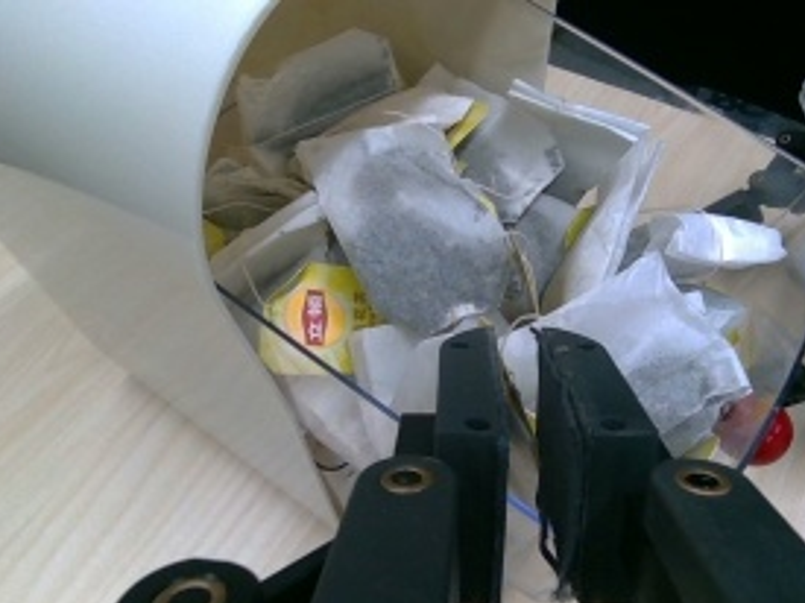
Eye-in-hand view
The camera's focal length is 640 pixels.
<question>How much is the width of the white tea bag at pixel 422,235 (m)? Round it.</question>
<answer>The white tea bag at pixel 422,235: about 0.04 m.</answer>
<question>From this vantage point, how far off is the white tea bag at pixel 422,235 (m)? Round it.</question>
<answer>It's 0.16 m away.</answer>
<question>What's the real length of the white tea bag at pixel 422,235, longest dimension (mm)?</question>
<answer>Estimated 55 mm.</answer>
